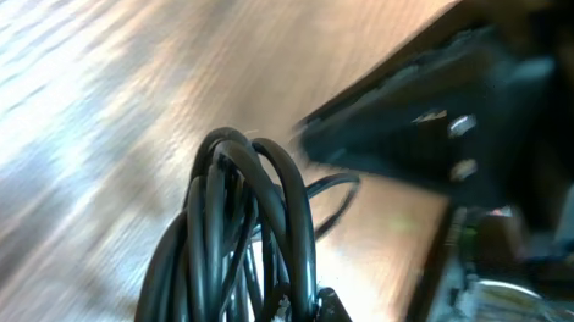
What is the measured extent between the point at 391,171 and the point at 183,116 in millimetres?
134

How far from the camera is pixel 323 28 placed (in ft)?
1.006

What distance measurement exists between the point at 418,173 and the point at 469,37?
51 mm

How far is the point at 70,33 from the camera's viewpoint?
0.201 m

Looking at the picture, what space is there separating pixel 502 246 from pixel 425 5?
0.808 ft

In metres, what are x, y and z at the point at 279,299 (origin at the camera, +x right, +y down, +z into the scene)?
(-0.002, 0.029, 0.082)

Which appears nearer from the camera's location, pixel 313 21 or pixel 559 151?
pixel 559 151

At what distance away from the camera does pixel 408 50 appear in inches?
5.47

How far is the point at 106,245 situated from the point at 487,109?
0.612ft

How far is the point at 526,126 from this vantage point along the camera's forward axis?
0.381 feet

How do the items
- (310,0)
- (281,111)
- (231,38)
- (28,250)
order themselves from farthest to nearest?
(310,0), (281,111), (231,38), (28,250)

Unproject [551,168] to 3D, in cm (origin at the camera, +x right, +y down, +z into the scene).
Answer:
(8.1, 0.2, 11.5)

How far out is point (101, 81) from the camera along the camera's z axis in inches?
8.22

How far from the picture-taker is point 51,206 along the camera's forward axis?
193 mm

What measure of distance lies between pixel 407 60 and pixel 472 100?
31 mm

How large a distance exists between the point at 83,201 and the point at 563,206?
0.202m

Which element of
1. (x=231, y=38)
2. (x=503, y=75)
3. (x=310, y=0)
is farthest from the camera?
(x=310, y=0)

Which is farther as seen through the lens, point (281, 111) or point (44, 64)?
point (281, 111)

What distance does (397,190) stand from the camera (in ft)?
1.163

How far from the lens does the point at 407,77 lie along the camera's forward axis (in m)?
0.132

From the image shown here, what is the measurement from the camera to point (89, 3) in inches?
8.13

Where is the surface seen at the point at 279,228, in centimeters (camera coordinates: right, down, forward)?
(-0.2, 1.6, 9.4)
